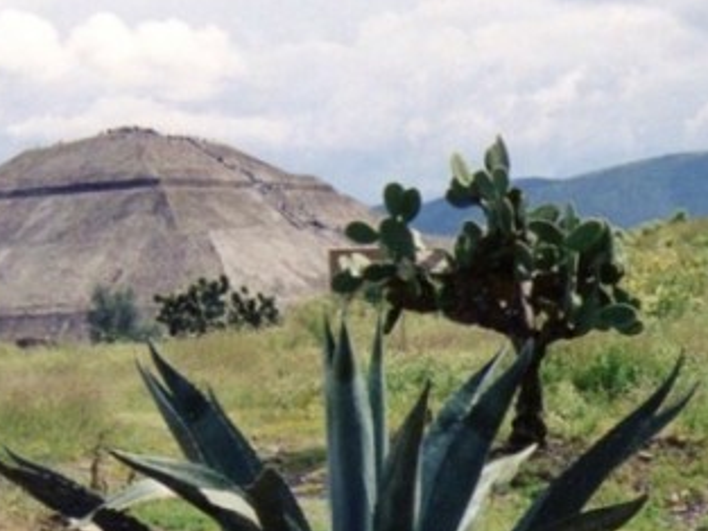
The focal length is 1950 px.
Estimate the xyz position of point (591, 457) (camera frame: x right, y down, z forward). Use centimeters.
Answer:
(66, 53, 535)

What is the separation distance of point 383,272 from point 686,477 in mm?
2953

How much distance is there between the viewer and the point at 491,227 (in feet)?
49.3

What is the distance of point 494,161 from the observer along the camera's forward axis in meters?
15.4

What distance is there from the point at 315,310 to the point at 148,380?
810 inches

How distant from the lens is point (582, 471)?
538 cm

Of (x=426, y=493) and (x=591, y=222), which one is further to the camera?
(x=591, y=222)

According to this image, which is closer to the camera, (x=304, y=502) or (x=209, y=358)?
(x=304, y=502)

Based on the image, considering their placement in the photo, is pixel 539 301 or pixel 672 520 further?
pixel 539 301

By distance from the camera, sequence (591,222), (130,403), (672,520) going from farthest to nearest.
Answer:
(130,403) → (591,222) → (672,520)

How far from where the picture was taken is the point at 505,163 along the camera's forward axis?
1544cm

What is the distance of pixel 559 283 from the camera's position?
15.3m

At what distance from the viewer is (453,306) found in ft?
50.1

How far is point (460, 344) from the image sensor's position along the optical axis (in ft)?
71.7

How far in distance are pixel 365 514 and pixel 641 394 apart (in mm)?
11493

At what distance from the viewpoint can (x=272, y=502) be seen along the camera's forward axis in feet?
16.5

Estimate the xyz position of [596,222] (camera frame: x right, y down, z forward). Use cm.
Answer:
(189, -34, 1517)

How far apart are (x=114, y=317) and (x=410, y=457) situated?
60544mm

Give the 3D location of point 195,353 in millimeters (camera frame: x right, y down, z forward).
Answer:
(-1895, 1058, 23406)

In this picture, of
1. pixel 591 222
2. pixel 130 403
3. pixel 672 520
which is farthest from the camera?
pixel 130 403

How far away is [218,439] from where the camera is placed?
572cm

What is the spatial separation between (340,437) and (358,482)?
0.47 feet

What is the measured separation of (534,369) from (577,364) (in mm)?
2475
